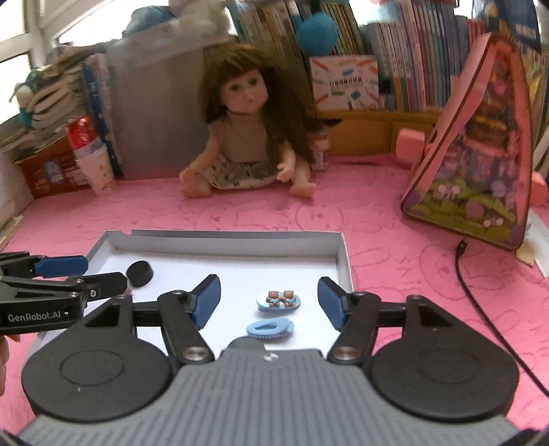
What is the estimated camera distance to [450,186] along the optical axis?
0.250 metres

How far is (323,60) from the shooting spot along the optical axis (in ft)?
1.191

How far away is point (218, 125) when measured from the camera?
0.383m

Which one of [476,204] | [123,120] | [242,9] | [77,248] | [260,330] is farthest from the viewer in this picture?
[123,120]

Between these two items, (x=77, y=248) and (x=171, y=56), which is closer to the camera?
(x=77, y=248)

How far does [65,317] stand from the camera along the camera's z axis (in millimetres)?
106

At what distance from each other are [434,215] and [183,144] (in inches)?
17.56

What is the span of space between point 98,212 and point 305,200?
38.4cm

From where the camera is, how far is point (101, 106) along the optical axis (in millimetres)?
421

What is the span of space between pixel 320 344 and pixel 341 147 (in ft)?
1.142

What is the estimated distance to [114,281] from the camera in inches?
6.60

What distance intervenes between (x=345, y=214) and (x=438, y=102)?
0.329 m

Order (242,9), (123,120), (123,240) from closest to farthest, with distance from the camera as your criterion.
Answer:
(123,240)
(242,9)
(123,120)

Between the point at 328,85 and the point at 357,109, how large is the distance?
66 mm

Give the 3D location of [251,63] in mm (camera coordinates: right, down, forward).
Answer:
(-26, -206, 296)

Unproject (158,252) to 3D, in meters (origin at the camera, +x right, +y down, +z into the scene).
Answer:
(-0.141, 0.042, 0.296)

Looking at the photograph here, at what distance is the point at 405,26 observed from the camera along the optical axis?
30.5 cm

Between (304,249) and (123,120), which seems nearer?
(304,249)

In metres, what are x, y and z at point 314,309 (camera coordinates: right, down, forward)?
(0.039, 0.082, 0.218)

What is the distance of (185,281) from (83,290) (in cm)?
13.2

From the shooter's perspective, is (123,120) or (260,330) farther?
(123,120)

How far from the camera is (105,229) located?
362 mm

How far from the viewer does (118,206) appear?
41.9cm
